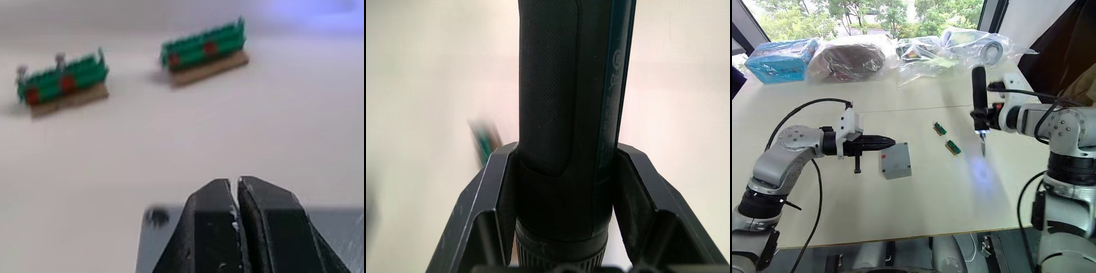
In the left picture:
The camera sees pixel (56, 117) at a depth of 26.7 cm.
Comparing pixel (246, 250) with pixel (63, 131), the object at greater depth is pixel (63, 131).
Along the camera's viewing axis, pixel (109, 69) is 28.9 cm out.
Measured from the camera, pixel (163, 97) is 27.0 cm away.
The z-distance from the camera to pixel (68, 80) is 27.1 cm.
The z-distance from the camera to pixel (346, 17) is 30.5 cm.
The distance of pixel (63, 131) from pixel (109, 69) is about 5.0 cm.
